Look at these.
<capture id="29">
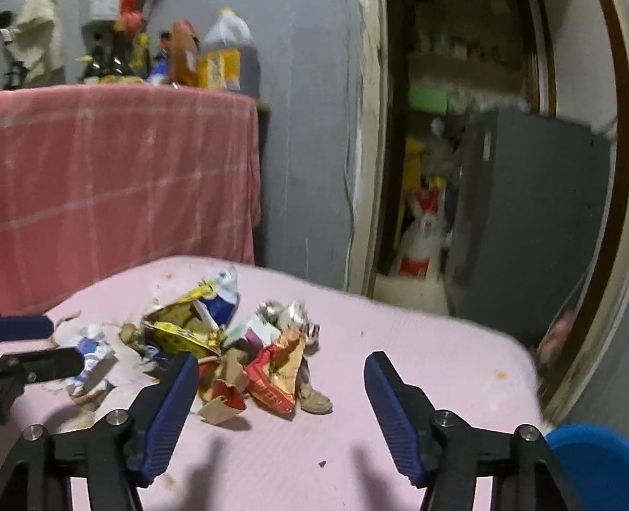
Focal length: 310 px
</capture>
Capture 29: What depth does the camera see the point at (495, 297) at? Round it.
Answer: 97 cm
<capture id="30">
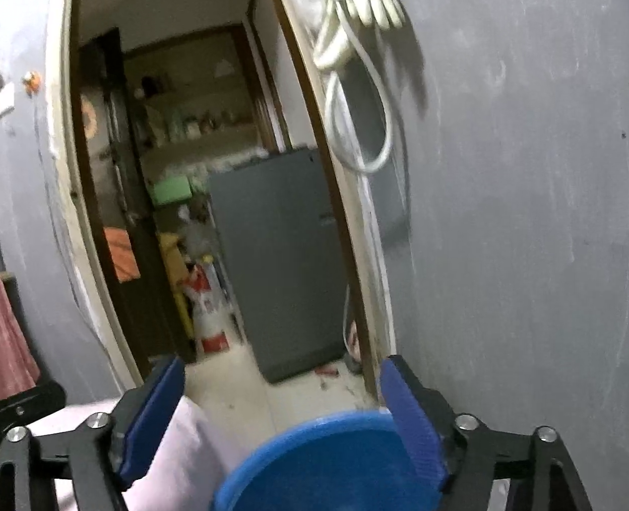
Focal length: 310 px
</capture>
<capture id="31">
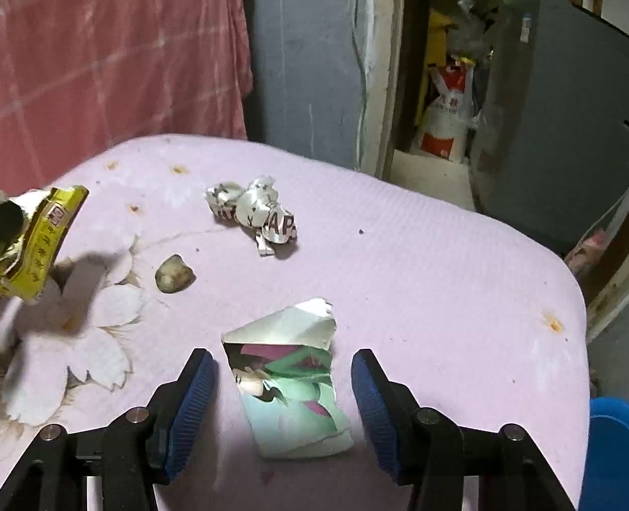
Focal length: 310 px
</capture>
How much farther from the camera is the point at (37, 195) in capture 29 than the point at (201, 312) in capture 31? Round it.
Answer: 9 cm
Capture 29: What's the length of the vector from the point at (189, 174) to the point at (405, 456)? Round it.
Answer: 48 cm
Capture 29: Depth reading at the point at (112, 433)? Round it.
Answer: 6 cm
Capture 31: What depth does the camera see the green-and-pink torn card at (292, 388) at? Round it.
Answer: 11 cm
